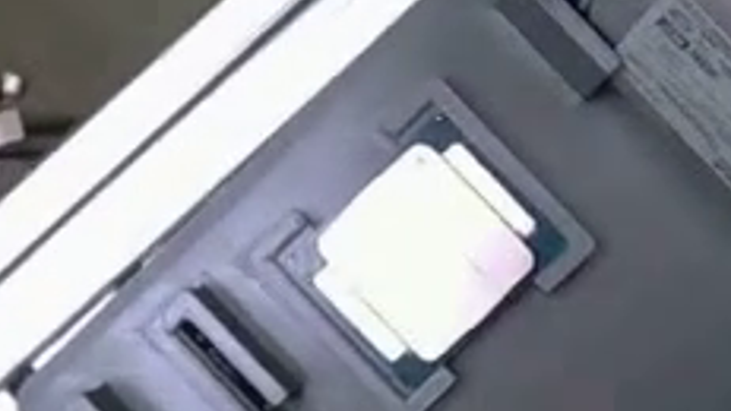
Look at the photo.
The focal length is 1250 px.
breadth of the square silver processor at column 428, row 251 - 0.049 m
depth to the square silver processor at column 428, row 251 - 0.298 m
